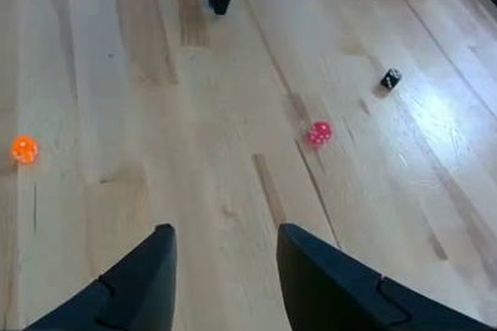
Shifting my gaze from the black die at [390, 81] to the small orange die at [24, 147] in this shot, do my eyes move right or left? left
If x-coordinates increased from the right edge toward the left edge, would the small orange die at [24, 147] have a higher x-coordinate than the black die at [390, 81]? yes
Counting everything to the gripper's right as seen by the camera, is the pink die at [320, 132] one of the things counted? yes
